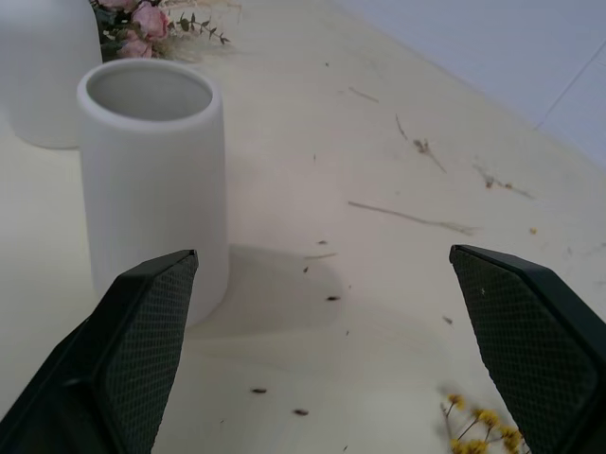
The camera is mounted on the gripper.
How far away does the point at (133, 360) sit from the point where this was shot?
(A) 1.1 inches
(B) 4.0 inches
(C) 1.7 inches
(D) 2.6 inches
D
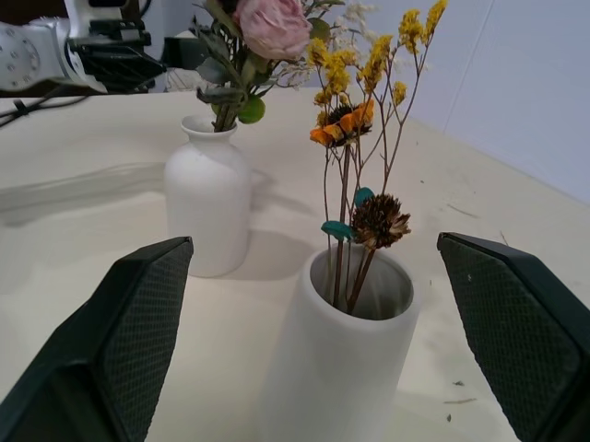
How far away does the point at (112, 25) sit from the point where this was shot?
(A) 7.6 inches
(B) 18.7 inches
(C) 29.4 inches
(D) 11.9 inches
D
